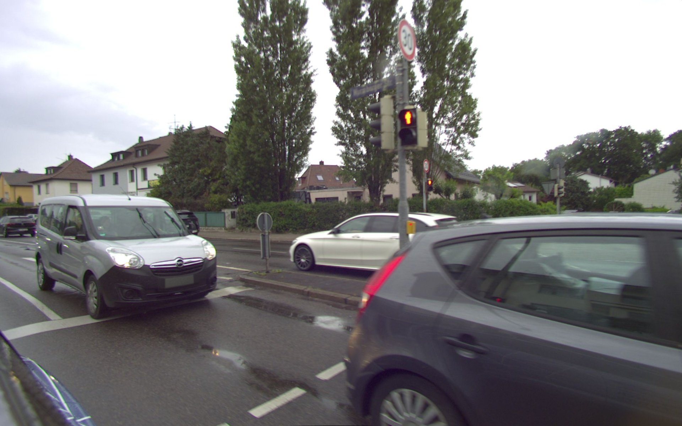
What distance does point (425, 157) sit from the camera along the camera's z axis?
19628 mm

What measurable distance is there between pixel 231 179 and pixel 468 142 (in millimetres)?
14045

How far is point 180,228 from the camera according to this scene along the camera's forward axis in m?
6.44

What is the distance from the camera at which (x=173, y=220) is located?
638 centimetres

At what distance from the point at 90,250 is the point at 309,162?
16122 mm

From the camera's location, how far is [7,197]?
70214 millimetres

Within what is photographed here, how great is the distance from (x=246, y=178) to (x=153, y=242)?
1633 centimetres

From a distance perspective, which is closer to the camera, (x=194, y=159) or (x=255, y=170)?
(x=255, y=170)

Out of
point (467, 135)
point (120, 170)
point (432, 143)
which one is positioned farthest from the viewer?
point (120, 170)

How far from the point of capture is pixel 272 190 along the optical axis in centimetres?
2212

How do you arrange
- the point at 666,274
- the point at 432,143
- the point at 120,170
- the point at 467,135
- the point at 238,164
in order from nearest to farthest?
the point at 666,274, the point at 432,143, the point at 467,135, the point at 238,164, the point at 120,170

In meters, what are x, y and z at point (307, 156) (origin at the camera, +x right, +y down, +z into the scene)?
(-1.86, -3.48, 22.98)

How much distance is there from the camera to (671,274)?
232cm

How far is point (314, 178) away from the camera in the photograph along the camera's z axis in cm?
5390

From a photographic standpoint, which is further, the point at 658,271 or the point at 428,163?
the point at 428,163

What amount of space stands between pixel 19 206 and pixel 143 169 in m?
35.2

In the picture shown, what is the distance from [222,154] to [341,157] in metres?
9.21

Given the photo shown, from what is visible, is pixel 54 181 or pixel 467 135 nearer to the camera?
pixel 467 135

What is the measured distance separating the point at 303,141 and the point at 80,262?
16782mm

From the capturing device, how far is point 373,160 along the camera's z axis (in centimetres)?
1754

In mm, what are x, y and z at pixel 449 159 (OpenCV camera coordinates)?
(5843, -2622, 18212)

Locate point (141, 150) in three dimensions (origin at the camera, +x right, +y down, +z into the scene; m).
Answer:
(-22.69, -7.00, 41.52)

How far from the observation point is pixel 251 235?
21.2m
